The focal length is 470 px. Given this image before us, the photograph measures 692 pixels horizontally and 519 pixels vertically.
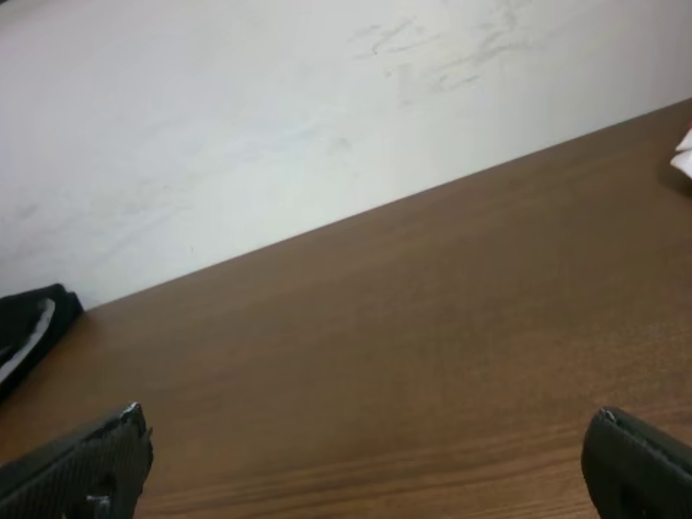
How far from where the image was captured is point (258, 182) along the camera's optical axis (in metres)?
0.620

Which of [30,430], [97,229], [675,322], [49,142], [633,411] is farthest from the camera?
[97,229]

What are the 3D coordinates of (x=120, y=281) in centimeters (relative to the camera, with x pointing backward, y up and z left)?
(-71.7, -3.3, 33.9)

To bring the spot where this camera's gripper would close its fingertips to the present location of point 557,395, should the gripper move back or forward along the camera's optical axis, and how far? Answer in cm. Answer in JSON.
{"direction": "forward", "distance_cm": 18.4}

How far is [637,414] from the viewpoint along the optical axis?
24.8 centimetres

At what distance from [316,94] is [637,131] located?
37.1 cm

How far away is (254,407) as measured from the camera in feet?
1.269

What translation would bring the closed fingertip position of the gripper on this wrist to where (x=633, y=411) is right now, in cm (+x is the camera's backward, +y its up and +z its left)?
(-15.5, -5.0, -15.5)

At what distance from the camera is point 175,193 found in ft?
2.092

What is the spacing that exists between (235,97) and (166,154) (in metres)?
0.123

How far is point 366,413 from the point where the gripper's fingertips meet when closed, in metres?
0.248

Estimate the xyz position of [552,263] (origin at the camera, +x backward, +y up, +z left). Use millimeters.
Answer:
(-382, -3, -173)

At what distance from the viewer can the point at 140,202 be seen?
0.648 metres

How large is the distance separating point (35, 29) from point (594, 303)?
65.2 cm

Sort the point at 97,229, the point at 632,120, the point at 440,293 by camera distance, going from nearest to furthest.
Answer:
the point at 440,293
the point at 632,120
the point at 97,229

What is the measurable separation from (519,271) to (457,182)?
0.227 metres

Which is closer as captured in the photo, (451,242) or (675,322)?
(675,322)

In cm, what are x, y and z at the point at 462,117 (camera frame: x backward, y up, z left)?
(-55.9, 17.2, -14.1)

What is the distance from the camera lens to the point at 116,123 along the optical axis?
0.595m

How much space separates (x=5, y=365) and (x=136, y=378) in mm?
227

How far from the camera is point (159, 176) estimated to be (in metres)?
0.627

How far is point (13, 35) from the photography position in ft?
1.816

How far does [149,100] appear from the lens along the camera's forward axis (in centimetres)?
57.8

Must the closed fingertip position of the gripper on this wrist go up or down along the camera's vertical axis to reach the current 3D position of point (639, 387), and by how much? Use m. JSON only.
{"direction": "down", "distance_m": 0.039}

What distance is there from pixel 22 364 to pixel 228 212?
0.331 metres

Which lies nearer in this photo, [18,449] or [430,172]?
[18,449]

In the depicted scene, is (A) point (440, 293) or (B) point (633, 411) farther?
(A) point (440, 293)
